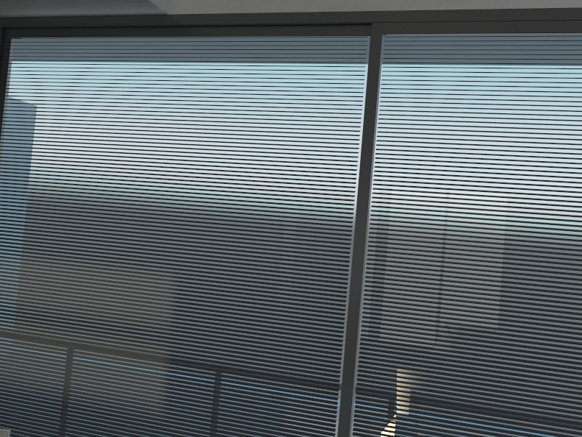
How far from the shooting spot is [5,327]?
3262mm

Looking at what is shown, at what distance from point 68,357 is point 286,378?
1109 millimetres

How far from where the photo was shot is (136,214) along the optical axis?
3078 millimetres

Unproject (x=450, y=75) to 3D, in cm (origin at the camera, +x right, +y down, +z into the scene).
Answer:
(66, -59, 266)

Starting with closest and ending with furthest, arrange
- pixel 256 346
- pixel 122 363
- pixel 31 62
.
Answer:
pixel 256 346 → pixel 122 363 → pixel 31 62

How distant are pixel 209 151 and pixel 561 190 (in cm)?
151

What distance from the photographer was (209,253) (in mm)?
2961

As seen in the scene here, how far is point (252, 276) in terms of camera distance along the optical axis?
287 cm

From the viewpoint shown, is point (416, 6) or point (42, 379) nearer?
point (416, 6)

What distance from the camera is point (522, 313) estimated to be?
2.53m

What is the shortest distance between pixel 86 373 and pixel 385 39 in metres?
2.05

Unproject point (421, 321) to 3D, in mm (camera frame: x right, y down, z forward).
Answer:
(529, 418, 2654)

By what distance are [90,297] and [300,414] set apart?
114 cm

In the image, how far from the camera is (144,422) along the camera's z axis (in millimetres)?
2979

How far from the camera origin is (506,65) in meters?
2.60

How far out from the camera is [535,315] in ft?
8.30

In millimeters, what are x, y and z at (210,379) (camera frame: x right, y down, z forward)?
(-360, 721, 2932)

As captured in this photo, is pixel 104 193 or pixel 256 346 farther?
pixel 104 193

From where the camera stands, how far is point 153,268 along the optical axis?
3.04 metres

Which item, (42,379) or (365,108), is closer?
(365,108)

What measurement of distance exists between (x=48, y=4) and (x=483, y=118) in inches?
81.3

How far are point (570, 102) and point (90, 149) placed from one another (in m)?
2.16

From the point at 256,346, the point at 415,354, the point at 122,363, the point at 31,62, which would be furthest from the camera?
the point at 31,62
